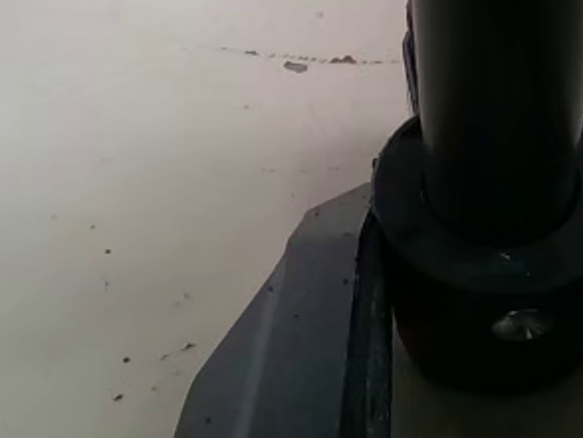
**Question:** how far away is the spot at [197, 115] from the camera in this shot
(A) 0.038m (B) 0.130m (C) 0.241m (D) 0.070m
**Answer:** B

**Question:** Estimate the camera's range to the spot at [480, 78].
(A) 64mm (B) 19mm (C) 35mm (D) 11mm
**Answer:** A

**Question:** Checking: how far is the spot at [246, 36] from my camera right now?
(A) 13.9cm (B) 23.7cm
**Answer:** A

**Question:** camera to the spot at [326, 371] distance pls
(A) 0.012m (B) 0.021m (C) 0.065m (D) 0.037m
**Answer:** C

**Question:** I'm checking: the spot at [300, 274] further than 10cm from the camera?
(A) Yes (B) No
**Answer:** B

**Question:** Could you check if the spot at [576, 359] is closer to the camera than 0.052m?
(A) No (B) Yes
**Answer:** A

